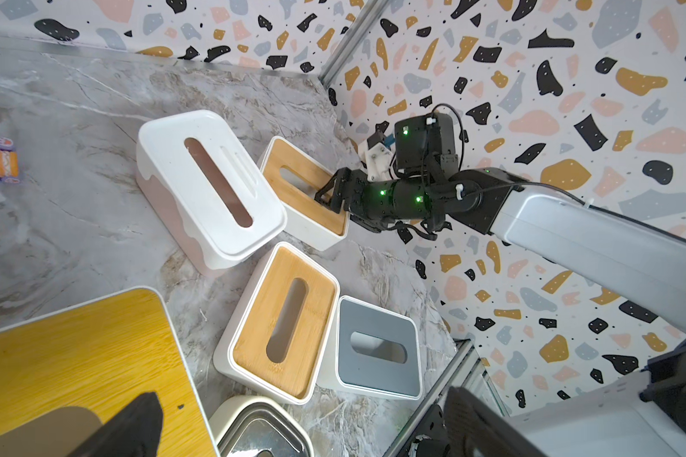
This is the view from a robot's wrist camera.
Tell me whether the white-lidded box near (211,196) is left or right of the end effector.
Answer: I'd say left.
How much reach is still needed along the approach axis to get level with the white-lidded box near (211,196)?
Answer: That'd be 27.7 cm.
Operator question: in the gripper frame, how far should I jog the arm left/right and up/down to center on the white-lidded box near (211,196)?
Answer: Move 11.5 cm left and 2.5 cm down.
